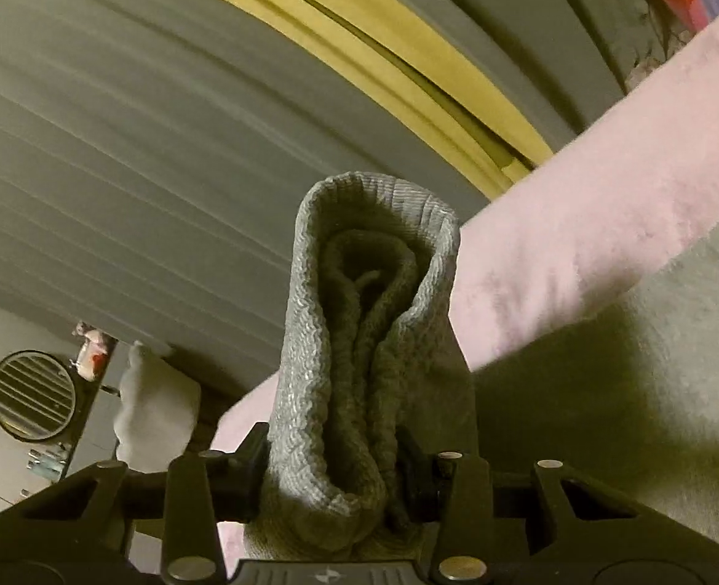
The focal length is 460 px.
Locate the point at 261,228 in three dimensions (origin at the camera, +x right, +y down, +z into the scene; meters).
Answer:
(-0.273, -0.182, 1.259)

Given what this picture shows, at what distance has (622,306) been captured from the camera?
253 millimetres

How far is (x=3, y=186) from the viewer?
3.726ft

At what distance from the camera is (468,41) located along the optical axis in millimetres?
866

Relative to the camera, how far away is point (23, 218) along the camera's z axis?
4.005ft

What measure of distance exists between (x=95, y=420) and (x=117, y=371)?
0.209 meters

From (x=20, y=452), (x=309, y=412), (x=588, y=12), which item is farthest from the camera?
(x=20, y=452)

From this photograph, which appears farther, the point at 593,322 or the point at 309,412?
the point at 593,322

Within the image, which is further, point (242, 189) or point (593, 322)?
point (242, 189)

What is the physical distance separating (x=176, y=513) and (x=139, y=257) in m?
1.436

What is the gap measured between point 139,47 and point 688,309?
1153 mm

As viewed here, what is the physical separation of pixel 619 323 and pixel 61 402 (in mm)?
1898

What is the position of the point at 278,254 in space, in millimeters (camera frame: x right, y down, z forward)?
(-233, -112, 1323)

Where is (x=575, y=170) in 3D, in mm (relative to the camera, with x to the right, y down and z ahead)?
(222, -129, 425)

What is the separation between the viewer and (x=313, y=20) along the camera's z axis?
2.846ft

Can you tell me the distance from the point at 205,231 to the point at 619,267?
1161 mm

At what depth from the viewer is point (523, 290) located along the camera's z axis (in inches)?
15.38

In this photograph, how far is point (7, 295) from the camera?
1.462m

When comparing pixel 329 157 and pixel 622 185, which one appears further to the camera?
pixel 329 157

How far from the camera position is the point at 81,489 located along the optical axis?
7.2cm

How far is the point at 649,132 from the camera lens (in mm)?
350

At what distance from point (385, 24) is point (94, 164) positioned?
0.861 meters

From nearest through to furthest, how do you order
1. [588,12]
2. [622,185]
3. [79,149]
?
[622,185]
[588,12]
[79,149]
